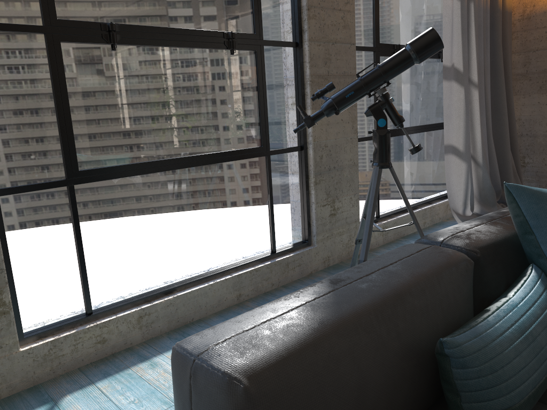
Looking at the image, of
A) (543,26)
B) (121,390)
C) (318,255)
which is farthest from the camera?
(543,26)

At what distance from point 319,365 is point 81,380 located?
1545 mm

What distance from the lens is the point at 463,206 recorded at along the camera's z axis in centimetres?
405

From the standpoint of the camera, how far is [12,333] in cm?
189

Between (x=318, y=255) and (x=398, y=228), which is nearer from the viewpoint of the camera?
(x=318, y=255)

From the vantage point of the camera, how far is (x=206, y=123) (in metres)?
2.49

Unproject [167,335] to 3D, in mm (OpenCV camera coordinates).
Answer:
(-522, 646, 2343)

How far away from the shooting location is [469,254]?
1269 millimetres

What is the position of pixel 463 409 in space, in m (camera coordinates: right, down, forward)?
(0.38, 0.41, 0.95)

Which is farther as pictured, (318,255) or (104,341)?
(318,255)

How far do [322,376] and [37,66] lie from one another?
1.74 m

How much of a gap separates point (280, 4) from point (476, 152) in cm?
217

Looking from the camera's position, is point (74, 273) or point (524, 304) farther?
point (74, 273)

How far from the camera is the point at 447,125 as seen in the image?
3.83 metres

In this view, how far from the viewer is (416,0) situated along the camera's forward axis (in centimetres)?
368

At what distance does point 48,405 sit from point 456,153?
3.40 m

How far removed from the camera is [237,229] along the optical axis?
2714 mm

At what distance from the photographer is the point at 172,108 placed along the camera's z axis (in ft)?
7.69

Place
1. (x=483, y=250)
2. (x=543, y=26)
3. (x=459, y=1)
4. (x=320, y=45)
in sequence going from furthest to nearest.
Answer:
(x=543, y=26), (x=459, y=1), (x=320, y=45), (x=483, y=250)

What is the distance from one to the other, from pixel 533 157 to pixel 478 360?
4376mm

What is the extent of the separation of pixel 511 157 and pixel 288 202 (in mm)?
2479

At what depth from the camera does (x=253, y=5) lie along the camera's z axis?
2605 mm

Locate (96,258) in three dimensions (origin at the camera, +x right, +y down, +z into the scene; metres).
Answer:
(-0.81, 0.24, 2.16)
